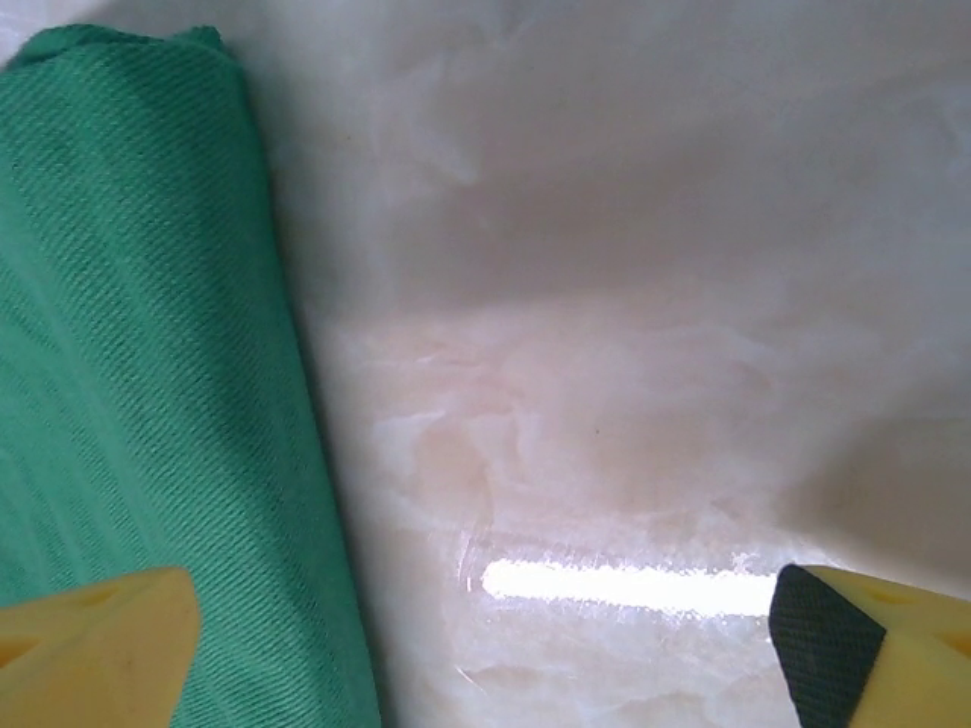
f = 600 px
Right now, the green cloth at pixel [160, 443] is 0.082 metres from the gripper tips.
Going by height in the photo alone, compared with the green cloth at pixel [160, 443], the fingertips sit lower.
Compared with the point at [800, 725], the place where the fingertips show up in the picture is higher.
